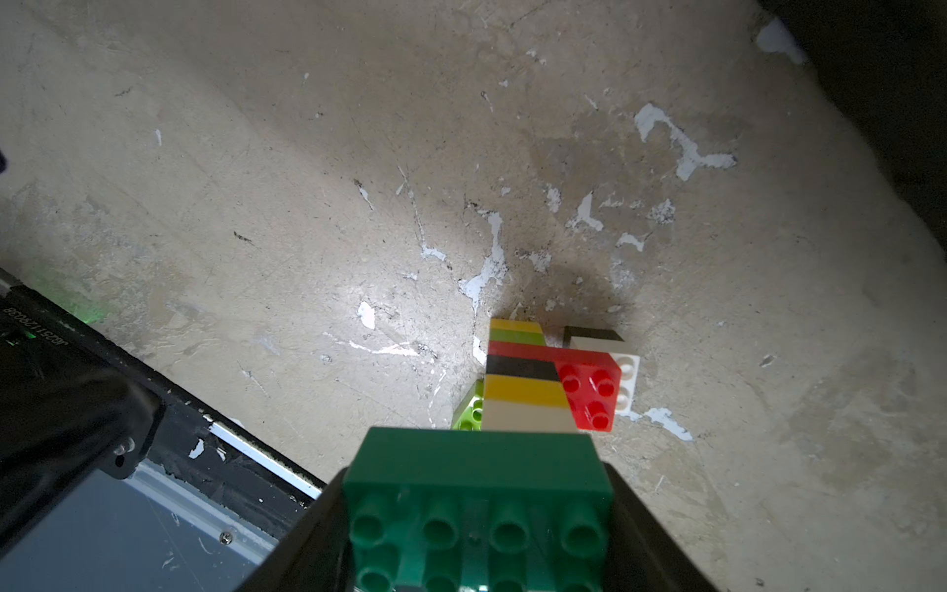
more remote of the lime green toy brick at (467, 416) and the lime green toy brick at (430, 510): The lime green toy brick at (467, 416)
